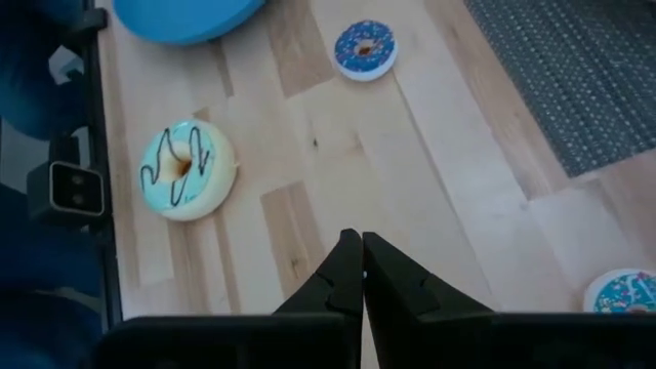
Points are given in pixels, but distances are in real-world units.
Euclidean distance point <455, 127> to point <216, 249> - 20cm
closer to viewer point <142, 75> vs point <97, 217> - point <97, 217>
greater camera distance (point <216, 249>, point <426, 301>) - point <216, 249>
